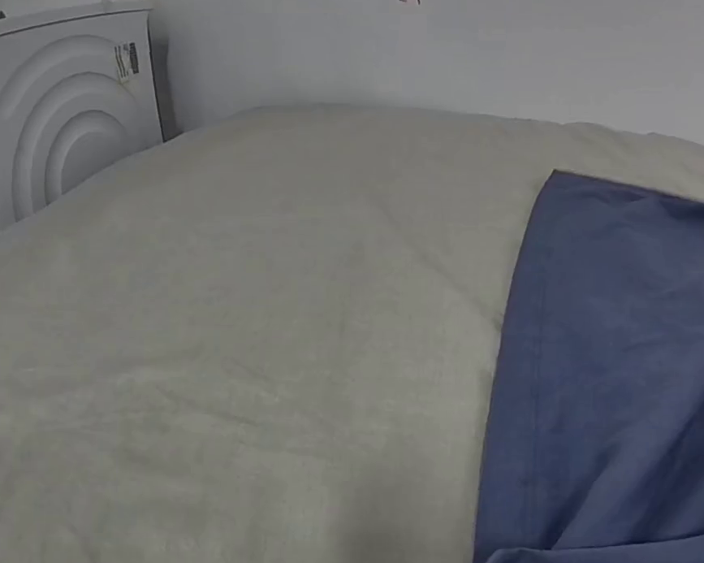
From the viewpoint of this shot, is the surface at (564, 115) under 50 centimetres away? No
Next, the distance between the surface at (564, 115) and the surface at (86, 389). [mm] That's roughly 1014 millimetres.
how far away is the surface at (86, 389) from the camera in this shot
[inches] The depth is 9.2 inches.
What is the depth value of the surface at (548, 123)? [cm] Roughly 79.7 centimetres from the viewpoint.
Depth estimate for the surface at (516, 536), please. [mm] Maybe 127 millimetres.
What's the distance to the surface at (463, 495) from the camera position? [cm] About 15.0 centimetres.
